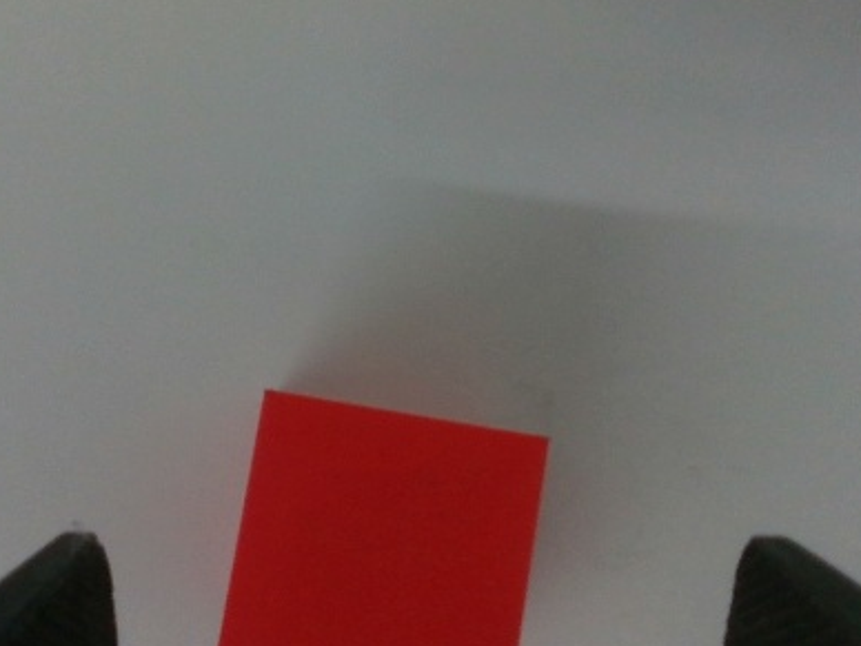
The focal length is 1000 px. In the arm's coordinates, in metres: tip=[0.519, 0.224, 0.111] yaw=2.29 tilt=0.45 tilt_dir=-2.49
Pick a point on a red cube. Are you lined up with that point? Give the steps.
Red cube: pixel (380, 558)
Where the gripper would land: (390, 563)
Gap right in the image ≈ -0.002 m
Gap up in the image ≈ 0.001 m
Image right, in the arm's axes = (cos(yaw), sin(yaw)) = (cos(2.29), sin(2.29)) = (-0.659, 0.752)
Image up, in the arm's axes = (-sin(yaw), cos(yaw)) = (-0.752, -0.659)
Move = gap right · image right + gap up · image up = -0.002 · (-0.659, 0.752) + 0.001 · (-0.752, -0.659) = (0.001, -0.002) m
New position = tip + move = (0.519, 0.224) + (0.001, -0.002) = (0.520, 0.222) m
Distance to move = √(0.001² + (-0.002)²) = 0.002 m
Lined up (within 0.02 m)? 0.002 < 0.02, so yes
